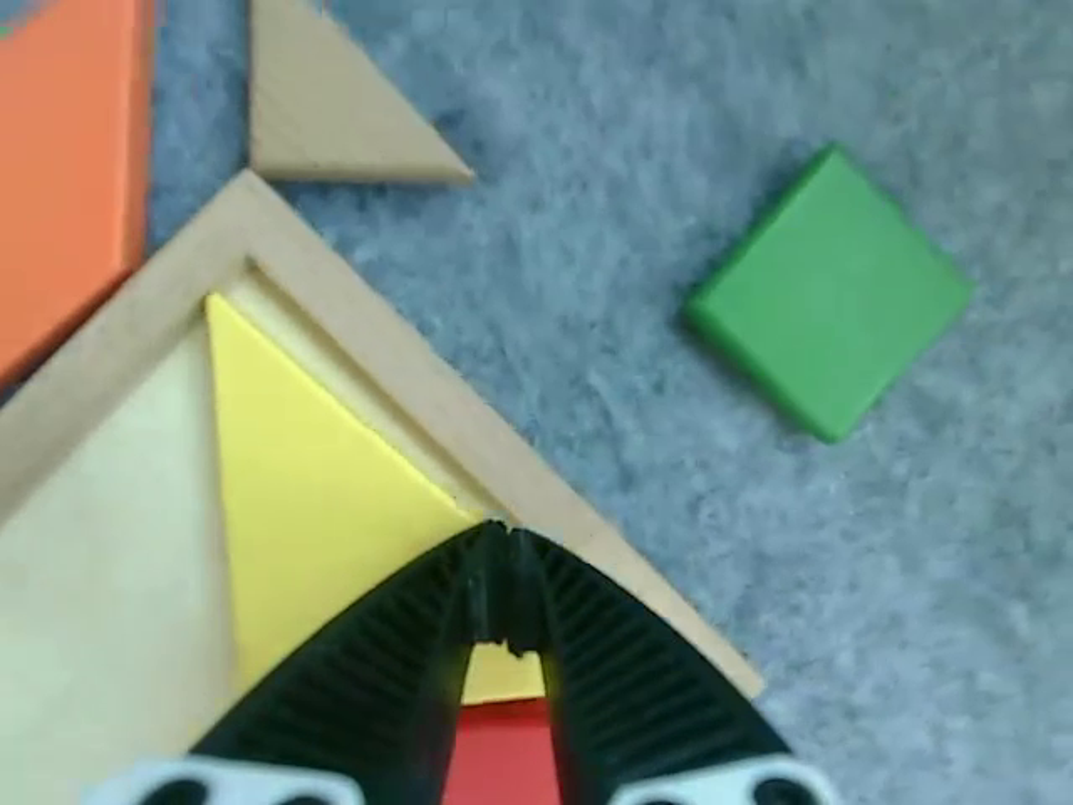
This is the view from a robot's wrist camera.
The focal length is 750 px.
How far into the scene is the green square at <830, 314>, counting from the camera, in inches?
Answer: 4.9 inches
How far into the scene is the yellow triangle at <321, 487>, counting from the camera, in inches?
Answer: 4.6 inches
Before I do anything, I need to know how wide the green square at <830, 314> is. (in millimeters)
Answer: 36 millimeters
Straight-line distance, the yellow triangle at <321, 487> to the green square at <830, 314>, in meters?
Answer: 0.086 meters
